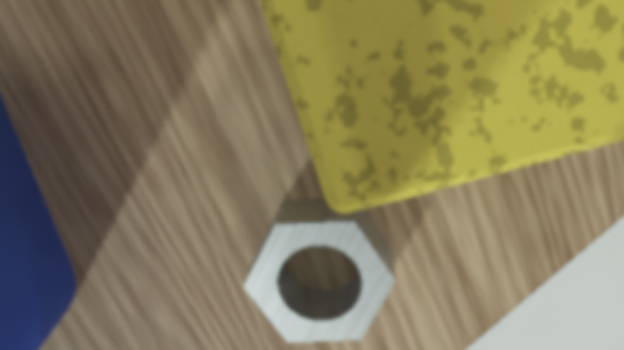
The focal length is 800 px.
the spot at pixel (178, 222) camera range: 17 cm.
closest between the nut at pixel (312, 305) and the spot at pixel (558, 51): The spot at pixel (558, 51).
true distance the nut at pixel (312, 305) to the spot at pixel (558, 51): 8 cm.
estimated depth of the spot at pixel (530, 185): 16 cm.
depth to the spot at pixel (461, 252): 17 cm.
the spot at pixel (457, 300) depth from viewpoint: 17 cm.
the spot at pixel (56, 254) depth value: 17 cm.
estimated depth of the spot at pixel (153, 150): 16 cm.
